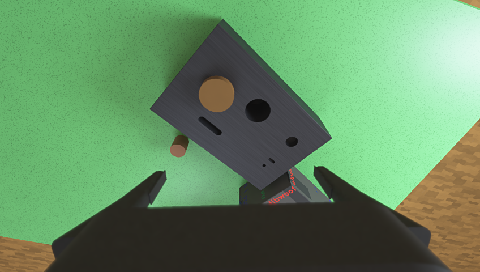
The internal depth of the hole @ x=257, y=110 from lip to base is 5.8 cm.
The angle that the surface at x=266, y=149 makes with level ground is 0 deg.
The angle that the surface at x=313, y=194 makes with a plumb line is 0 deg.
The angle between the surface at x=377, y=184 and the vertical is 90 deg.
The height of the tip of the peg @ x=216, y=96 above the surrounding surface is 1.2 cm.
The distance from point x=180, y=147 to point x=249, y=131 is 12.4 cm.
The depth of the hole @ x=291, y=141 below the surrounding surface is 1.0 cm.
